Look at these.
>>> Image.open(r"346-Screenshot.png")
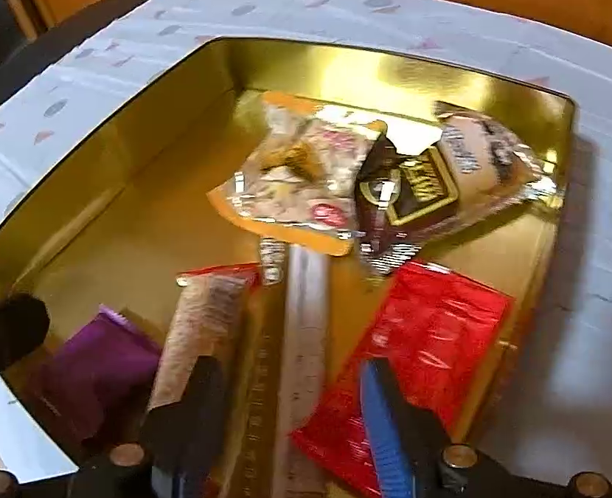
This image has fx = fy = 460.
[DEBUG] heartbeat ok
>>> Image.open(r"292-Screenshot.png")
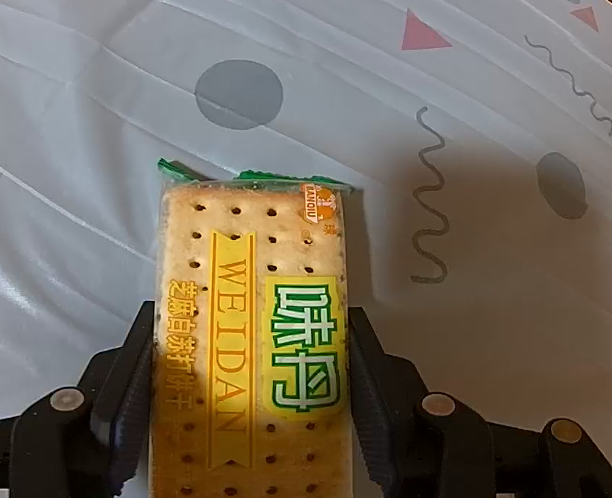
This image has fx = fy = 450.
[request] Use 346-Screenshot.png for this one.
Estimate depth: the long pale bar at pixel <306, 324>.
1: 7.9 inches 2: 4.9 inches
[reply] 1
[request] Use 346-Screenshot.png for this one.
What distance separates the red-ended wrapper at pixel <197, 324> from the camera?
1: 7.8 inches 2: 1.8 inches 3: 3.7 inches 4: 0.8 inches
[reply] 1
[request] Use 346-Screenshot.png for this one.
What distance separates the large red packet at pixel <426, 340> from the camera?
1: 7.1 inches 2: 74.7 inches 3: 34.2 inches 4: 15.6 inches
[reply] 1
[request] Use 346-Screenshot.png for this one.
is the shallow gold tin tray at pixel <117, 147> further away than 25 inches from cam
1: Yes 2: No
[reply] 2
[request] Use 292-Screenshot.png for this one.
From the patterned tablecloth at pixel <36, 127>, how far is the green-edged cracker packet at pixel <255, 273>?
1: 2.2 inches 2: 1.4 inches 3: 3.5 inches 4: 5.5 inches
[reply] 3
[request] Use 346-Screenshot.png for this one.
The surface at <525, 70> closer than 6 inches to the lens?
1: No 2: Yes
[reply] 1
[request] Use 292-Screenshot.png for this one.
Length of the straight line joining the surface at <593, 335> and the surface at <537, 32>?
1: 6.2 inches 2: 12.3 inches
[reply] 1
